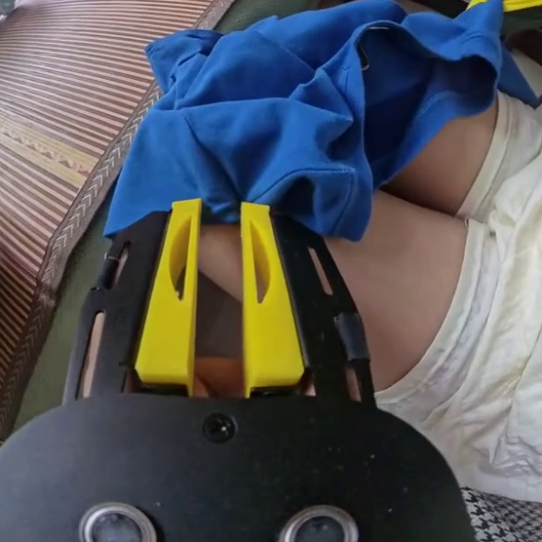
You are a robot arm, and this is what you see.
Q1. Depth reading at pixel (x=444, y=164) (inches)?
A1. Approx. 11.8 inches.

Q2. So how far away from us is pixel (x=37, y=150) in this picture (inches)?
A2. Approx. 12.1 inches.

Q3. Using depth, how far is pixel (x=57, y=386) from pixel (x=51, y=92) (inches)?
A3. Approx. 20.1 inches.

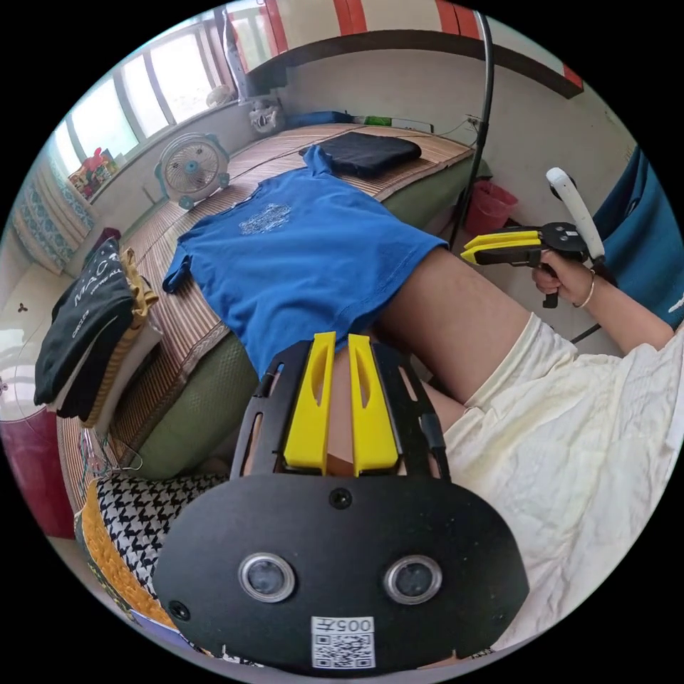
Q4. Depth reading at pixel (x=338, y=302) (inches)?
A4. Approx. 12.5 inches.

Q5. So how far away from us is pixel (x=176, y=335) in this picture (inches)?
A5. Approx. 16.0 inches.

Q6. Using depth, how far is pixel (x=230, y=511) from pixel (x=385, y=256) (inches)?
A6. Approx. 14.1 inches.

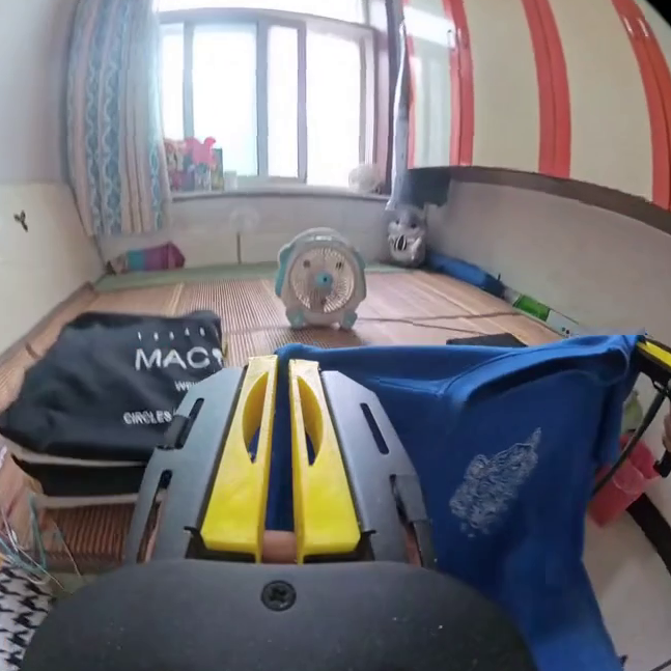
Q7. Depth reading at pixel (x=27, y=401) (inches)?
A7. Approx. 10.3 inches.

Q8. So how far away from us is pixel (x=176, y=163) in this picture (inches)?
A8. Approx. 74.2 inches.

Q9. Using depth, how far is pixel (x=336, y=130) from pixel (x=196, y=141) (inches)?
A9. Approx. 51.4 inches.

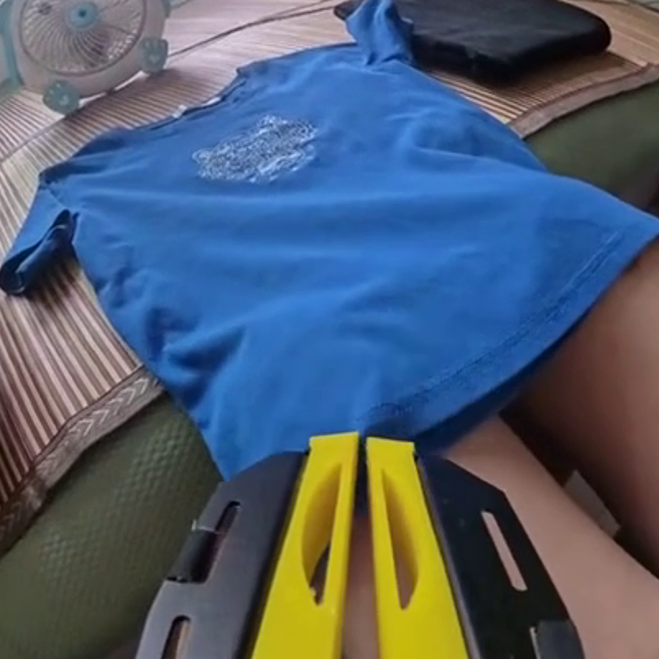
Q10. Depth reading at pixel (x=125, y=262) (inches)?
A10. Approx. 20.7 inches.

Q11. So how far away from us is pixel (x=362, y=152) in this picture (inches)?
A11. Approx. 22.8 inches.

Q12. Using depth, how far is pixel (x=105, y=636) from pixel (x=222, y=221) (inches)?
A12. Approx. 18.7 inches.

